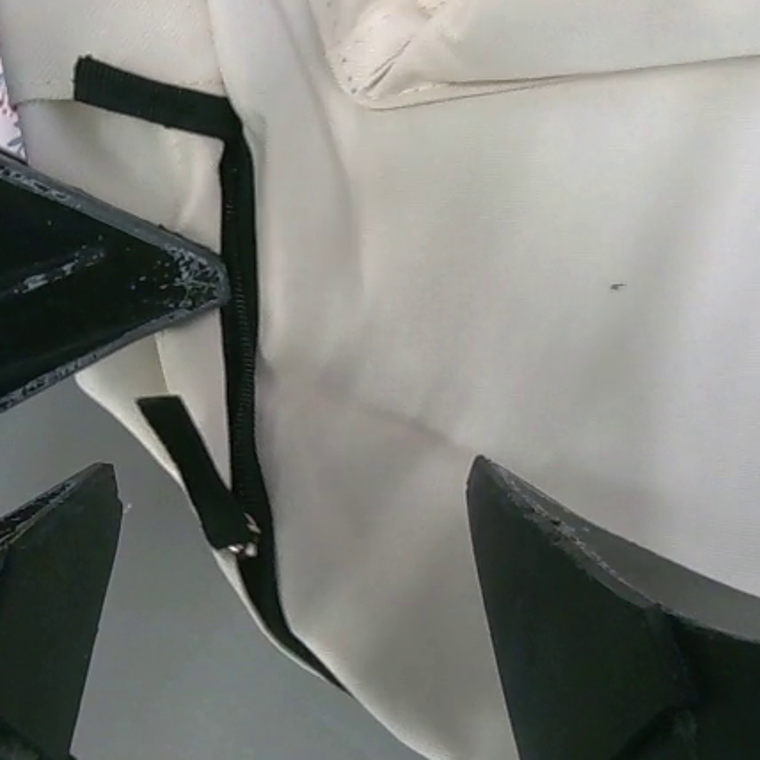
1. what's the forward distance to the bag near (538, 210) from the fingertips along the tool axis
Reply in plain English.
The remaining forward travel before the fingers are even with the bag near (538, 210) is 2.5 in.
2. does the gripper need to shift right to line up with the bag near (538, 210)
yes
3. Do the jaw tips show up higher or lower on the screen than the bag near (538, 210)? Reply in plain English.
The jaw tips are lower in the shot.
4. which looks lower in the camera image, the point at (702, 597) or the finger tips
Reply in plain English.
The point at (702, 597) is lower in the camera image.
